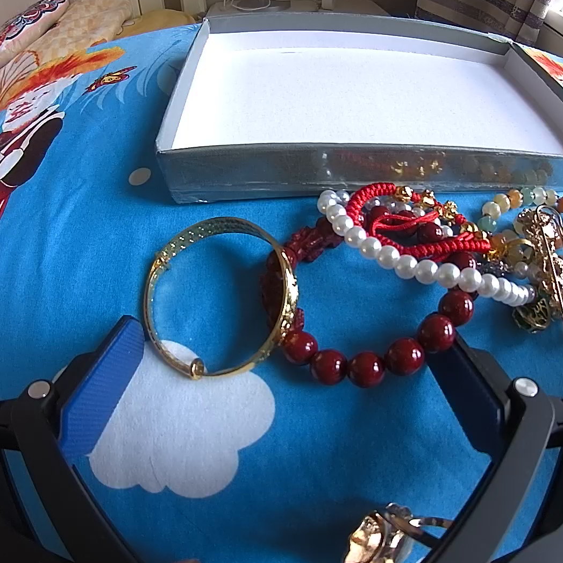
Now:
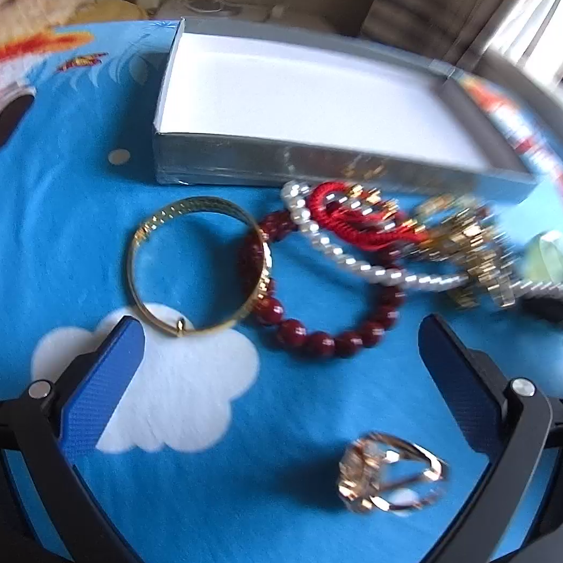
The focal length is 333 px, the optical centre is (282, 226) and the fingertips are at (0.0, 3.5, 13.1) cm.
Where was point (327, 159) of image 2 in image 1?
[371, 159]
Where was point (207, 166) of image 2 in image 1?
[224, 181]
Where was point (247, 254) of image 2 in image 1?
[268, 283]
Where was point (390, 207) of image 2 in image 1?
[449, 210]
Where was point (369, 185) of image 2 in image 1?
[421, 186]
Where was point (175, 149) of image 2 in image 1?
[185, 166]
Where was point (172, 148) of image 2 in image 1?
[181, 166]
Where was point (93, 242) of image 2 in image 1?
[108, 273]
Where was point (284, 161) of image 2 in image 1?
[322, 165]
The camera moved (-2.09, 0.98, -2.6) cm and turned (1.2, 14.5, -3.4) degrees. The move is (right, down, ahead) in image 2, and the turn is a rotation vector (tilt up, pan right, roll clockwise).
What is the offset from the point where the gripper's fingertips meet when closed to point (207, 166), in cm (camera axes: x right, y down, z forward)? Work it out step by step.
Same point in image 1: (224, 181)
Lens distortion: small
Without the rotation = (224, 181) rotated by (-1.2, -14.5, 3.4) degrees = (134, 179)
Shift in x = 134 - 207 = -73 px
Pixels from centre = 134 - 282 = -148 px
Depth = (focal length * move right - pixels from centre * move ahead) / shift = (333 * (-2.09) - (-148) * (-2.6)) / (-73) = (-695.97 - 384.8) / (-73) = -1080.77 / (-73) = 14.8 cm
Right of the camera ~ -3.5 cm
Down from the camera ~ -2.8 cm
From the fingertips = (right, down, depth) - fingertips = (-3.5, -2.8, 14.8) - (0.0, 3.5, 13.1) = (-3.5, -6.3, 1.7) cm
Between the fingers? no
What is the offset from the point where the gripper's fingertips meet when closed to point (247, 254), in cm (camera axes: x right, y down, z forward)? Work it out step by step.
Same point in image 1: (268, 283)
Lens distortion: small
Without the rotation = (268, 283) rotated by (-1.2, -14.5, 3.4) degrees = (177, 289)
Shift in x = 177 - 247 = -70 px
Pixels from centre = 177 - 282 = -105 px
Depth = (focal length * move right - pixels from centre * move ahead) / shift = (333 * (-2.09) - (-105) * (-2.6)) / (-70) = (-695.97 - 273) / (-70) = -968.97 / (-70) = 13.8 cm
Right of the camera = (x - centre x) * depth / focal length = (247 - 282) * 13.8 / 333 = -1.5 cm
Down from the camera = (y - centre y) * depth / focal length = (254 - 226) * 13.8 / 333 = 1.2 cm
From the fingertips = (right, down, depth) - fingertips = (-1.5, 1.2, 13.8) - (0.0, 3.5, 13.1) = (-1.5, -2.3, 0.7) cm
Between the fingers? no
